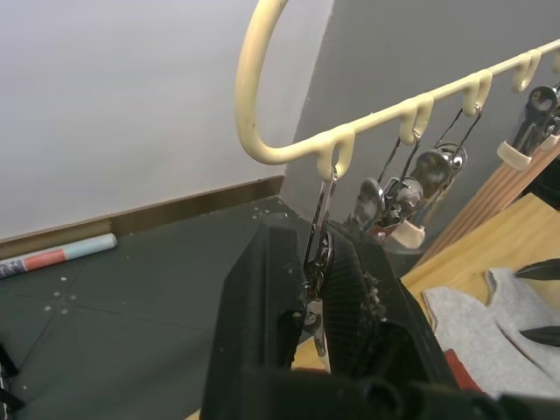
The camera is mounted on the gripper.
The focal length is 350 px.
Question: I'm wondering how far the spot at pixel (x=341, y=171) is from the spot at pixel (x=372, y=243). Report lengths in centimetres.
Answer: about 2.3cm

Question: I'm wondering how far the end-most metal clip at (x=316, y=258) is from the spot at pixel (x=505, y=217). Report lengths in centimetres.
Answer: about 43.1cm

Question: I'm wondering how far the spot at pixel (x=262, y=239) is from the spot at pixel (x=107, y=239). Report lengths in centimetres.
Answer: about 112.9cm

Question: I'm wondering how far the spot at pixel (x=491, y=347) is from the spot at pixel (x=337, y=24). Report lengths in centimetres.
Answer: about 89.9cm

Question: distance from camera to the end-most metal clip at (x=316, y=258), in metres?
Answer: about 0.094m

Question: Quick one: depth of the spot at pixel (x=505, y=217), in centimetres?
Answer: about 42.9cm

